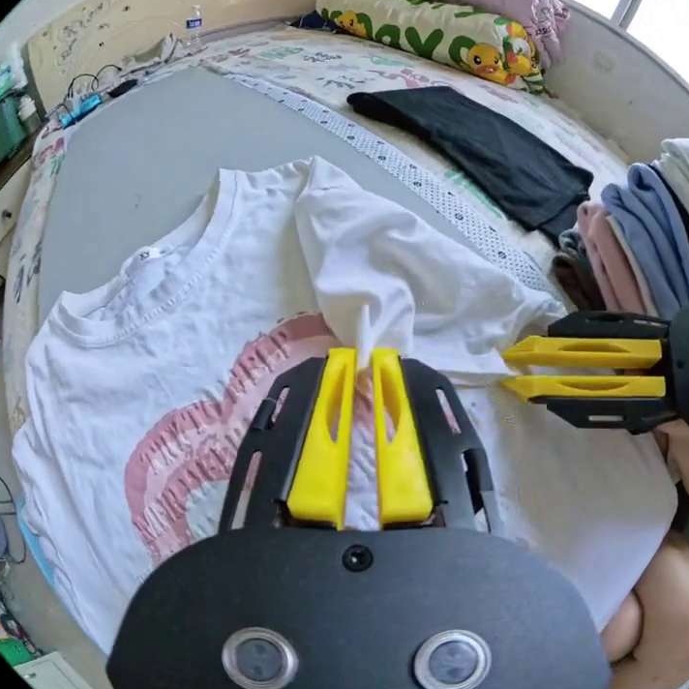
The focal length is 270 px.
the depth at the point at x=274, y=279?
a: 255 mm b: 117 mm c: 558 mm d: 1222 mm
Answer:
a
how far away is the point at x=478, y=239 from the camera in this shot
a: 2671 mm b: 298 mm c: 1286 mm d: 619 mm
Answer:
b
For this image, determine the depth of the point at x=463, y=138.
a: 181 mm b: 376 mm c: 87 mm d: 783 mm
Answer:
b
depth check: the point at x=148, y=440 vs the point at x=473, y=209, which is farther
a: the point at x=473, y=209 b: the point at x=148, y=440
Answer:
a
